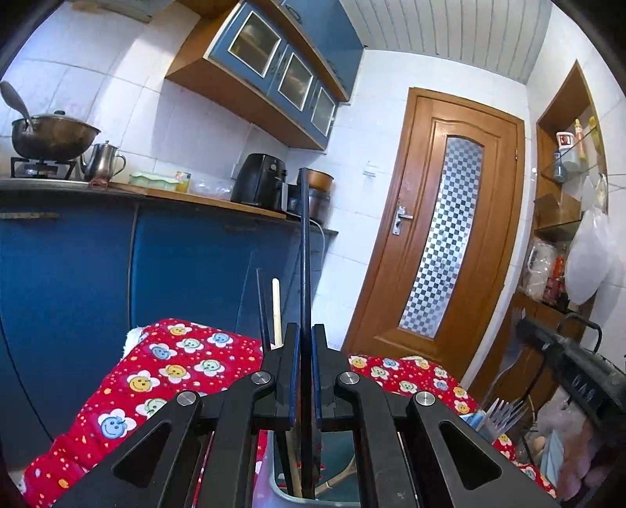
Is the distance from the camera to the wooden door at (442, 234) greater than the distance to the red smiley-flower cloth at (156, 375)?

Yes.

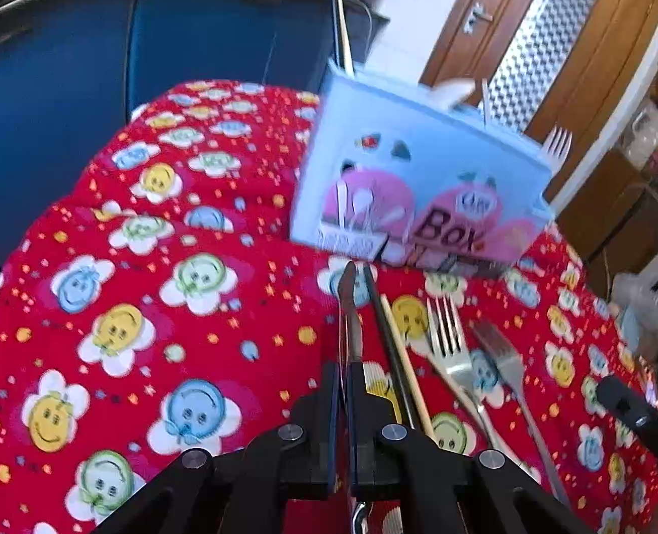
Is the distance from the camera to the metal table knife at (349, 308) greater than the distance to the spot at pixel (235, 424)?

Yes.

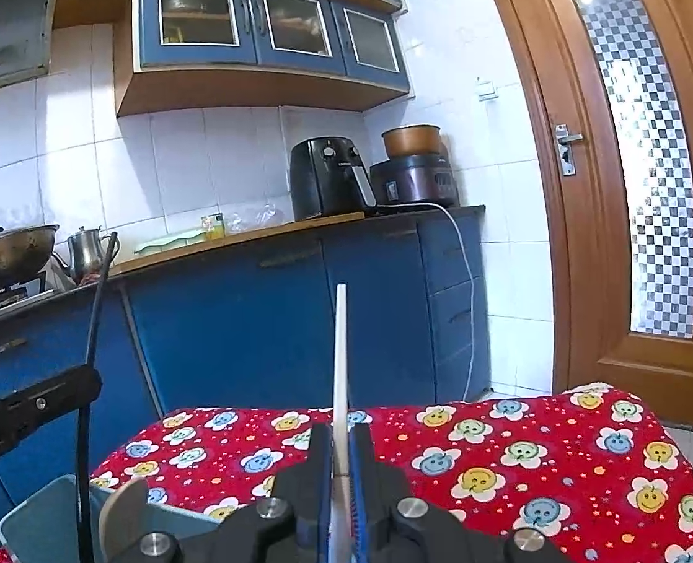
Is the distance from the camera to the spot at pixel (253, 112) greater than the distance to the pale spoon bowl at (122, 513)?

Yes.

